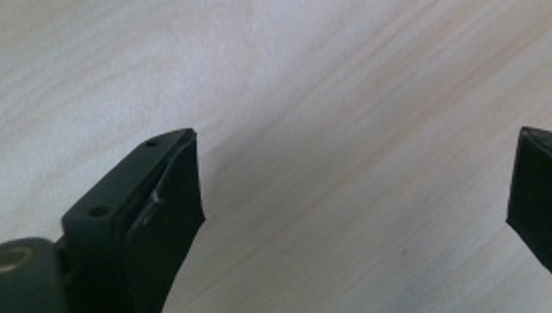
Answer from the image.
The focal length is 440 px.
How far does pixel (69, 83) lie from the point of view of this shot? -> 129 millimeters
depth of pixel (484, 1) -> 140 millimeters
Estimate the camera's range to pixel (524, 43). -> 142 millimeters
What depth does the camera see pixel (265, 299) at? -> 137 millimeters
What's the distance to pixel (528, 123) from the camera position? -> 143 millimeters
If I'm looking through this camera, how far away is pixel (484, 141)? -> 142 millimeters
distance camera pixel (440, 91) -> 140 millimeters
